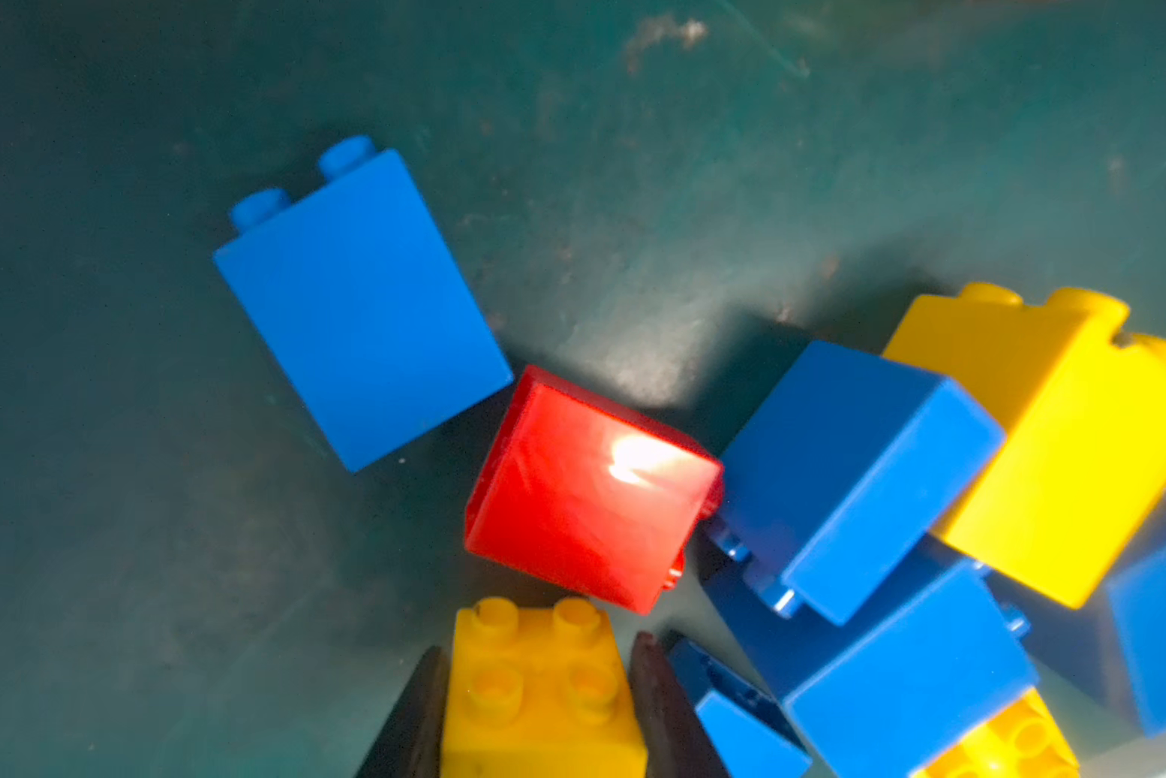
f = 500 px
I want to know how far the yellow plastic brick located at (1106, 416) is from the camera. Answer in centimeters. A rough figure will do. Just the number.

8

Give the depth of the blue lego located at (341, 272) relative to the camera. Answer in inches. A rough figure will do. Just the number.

3

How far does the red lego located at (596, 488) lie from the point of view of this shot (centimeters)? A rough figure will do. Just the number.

9

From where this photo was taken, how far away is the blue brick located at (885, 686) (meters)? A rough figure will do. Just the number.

0.09

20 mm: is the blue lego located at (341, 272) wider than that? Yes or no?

Yes.

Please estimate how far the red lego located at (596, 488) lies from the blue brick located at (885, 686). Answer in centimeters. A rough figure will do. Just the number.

6

